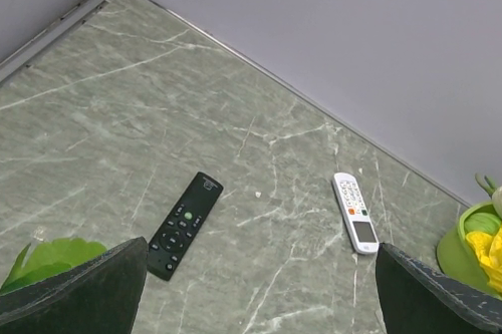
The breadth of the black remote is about 3.9 cm.
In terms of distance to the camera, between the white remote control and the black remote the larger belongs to the white remote control.
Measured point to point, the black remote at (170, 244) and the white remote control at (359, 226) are 30.3 cm apart.
